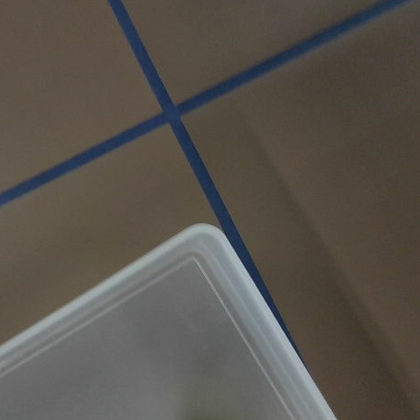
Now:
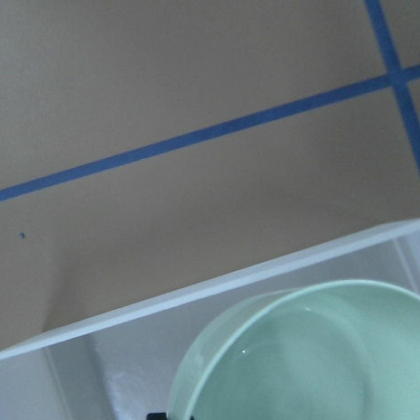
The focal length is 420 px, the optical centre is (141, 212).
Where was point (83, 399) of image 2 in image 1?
out of view
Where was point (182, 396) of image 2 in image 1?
out of view
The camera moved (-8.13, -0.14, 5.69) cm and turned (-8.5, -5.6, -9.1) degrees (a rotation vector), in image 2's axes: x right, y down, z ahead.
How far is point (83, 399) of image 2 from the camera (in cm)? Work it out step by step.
Same point in image 1: out of view, so can't triangulate
Estimated depth: about 35.7 cm
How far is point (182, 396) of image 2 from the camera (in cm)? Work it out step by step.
Same point in image 1: out of view, so can't triangulate
Estimated depth: about 17.1 cm
